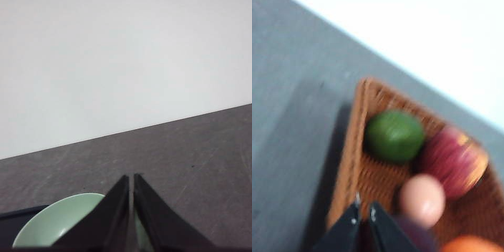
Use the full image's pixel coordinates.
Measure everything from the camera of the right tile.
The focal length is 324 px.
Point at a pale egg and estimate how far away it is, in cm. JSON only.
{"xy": [421, 200], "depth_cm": 30.1}
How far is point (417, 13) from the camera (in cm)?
67.8
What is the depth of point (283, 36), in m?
0.52
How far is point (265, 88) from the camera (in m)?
0.38
